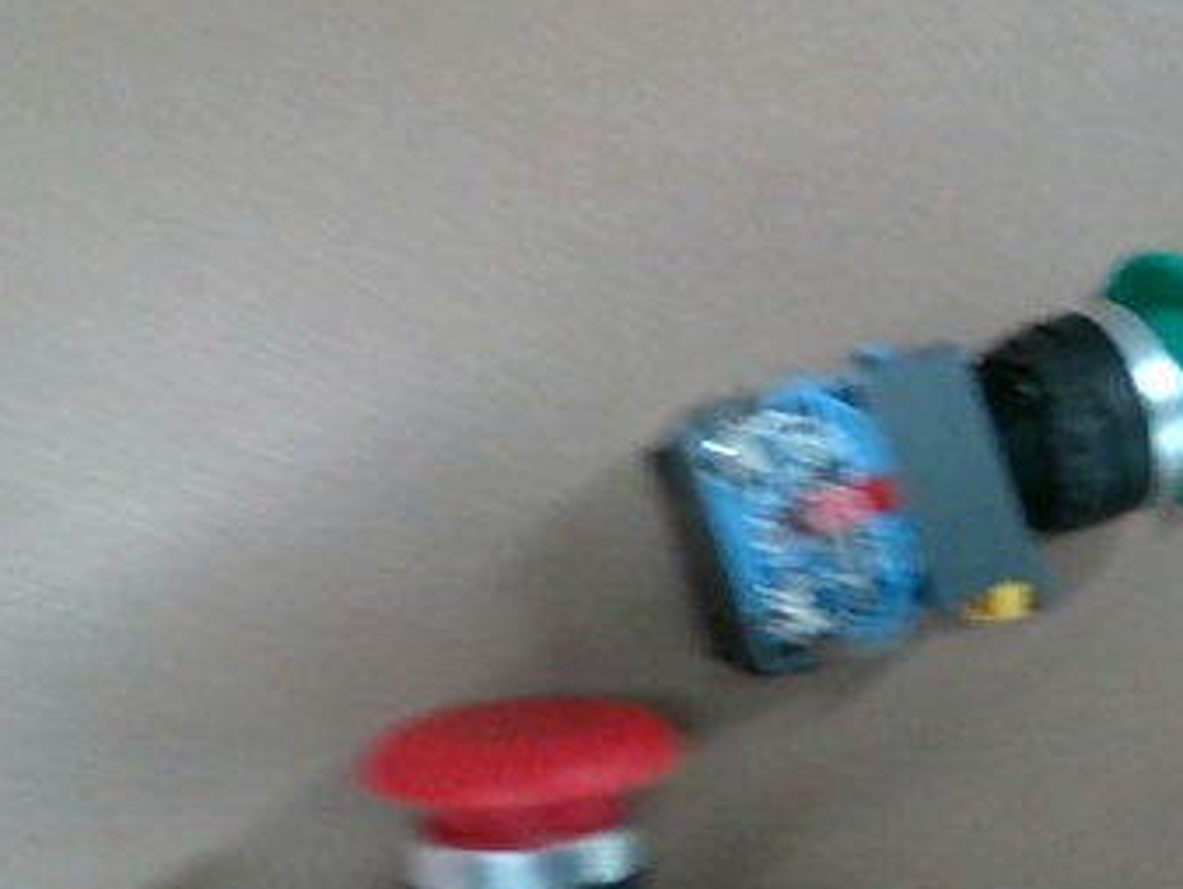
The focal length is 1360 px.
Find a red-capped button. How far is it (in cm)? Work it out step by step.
Pixel: (516, 771)
Opposite edges: (373, 788), (676, 760)
Apparent size = √((676 − 373)² + (788 − 760)²) = 304 px
Physical size ≈ 3.7 cm
Depth = focal length × physical size ÷ apparent size = 1360 × 3.7 ÷ 304 = 16.6 cm
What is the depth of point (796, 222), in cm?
20.3
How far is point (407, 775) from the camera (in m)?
0.167
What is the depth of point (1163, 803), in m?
0.205
